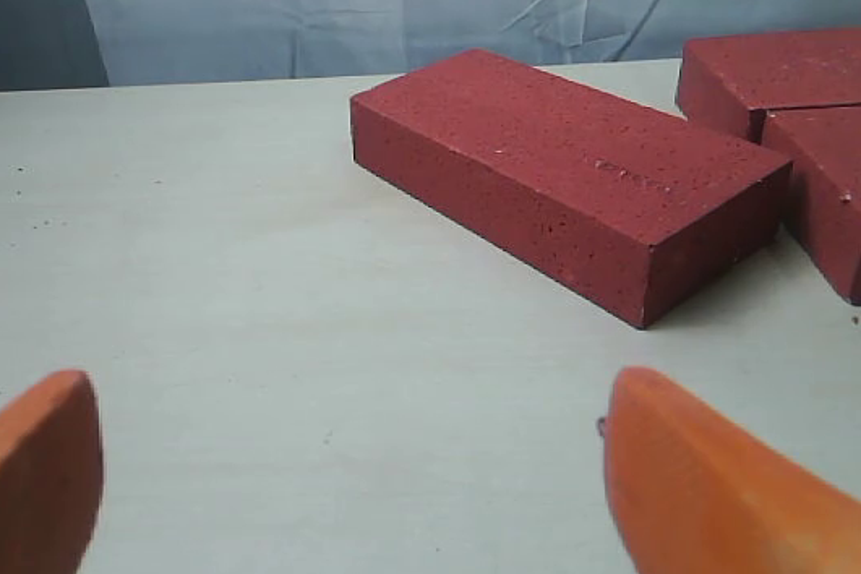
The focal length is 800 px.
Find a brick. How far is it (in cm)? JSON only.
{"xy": [621, 198], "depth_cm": 40.5}
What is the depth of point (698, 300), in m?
0.420
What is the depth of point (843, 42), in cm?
54.6
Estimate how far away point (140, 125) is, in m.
0.668
